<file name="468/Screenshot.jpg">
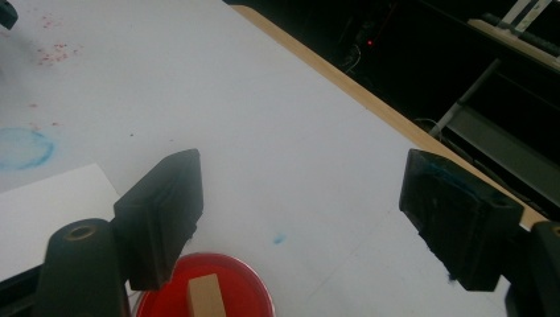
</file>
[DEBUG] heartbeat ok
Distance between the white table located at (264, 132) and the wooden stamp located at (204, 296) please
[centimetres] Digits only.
19.4
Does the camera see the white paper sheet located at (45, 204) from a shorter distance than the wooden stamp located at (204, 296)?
no
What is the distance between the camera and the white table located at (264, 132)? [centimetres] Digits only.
31.0
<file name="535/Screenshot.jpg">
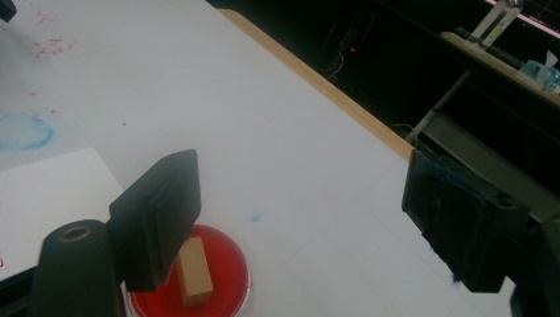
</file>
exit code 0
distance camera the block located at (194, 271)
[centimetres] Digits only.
16.5
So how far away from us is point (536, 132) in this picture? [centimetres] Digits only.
128.3
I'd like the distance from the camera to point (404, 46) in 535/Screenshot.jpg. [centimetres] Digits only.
161.6
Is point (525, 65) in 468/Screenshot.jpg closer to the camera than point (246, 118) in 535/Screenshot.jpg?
no
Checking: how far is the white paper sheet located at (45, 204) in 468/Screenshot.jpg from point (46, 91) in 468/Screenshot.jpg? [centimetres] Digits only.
12.6
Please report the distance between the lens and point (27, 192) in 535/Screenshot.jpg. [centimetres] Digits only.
19.9
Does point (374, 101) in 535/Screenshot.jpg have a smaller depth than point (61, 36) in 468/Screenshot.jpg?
no
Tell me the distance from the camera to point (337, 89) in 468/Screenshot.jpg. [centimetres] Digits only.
43.6
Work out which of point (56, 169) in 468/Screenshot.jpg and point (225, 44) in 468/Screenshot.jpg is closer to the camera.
point (56, 169) in 468/Screenshot.jpg
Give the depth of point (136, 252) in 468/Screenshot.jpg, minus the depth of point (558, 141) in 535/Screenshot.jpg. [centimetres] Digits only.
-117.7
